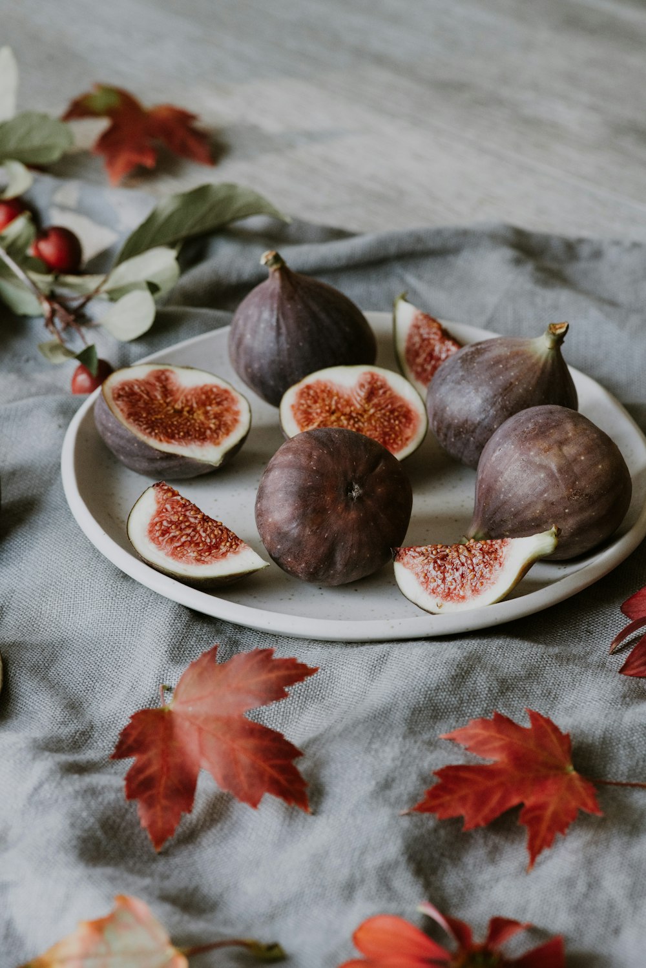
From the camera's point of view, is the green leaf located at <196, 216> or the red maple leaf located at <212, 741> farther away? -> The green leaf.
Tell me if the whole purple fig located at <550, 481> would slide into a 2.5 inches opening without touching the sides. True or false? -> True.
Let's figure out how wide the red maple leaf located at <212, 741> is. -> ~2.3 inches.
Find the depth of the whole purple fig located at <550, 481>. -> ~17.0 inches.
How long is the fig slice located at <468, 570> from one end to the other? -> ~1.9 inches.
